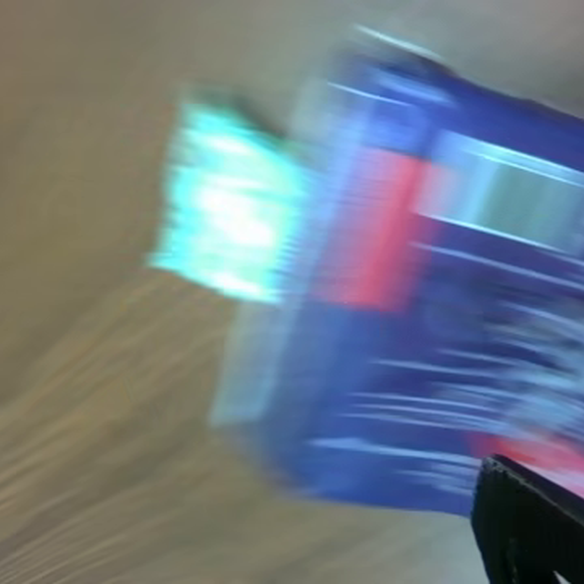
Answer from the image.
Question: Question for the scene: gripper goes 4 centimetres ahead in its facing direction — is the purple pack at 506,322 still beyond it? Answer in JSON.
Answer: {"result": true}

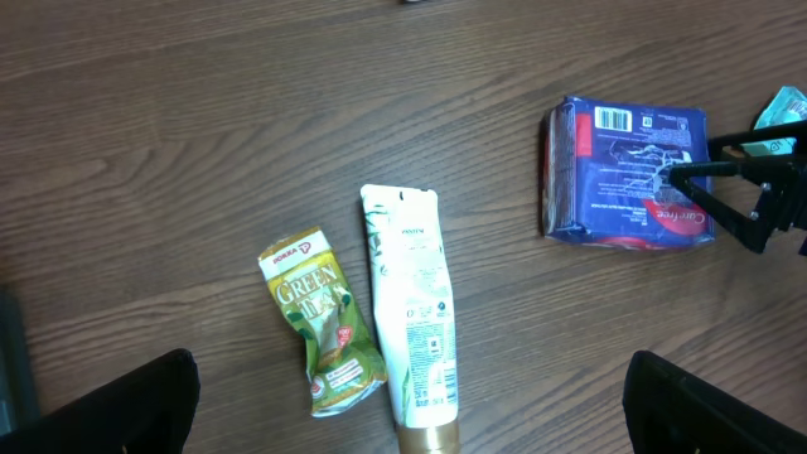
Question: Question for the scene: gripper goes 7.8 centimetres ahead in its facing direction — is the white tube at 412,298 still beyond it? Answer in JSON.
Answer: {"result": true}

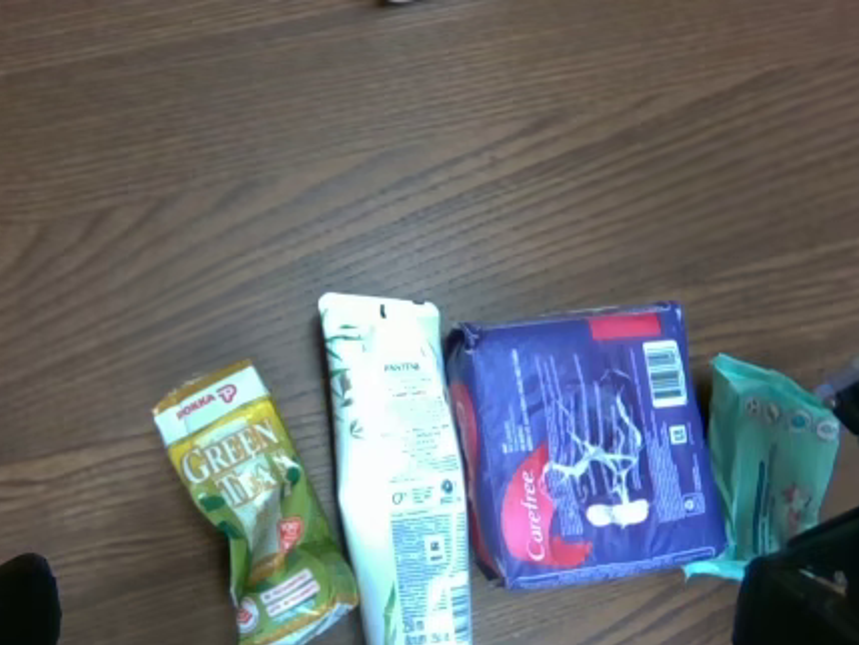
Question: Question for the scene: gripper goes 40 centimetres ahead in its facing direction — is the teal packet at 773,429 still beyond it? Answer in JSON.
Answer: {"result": false}

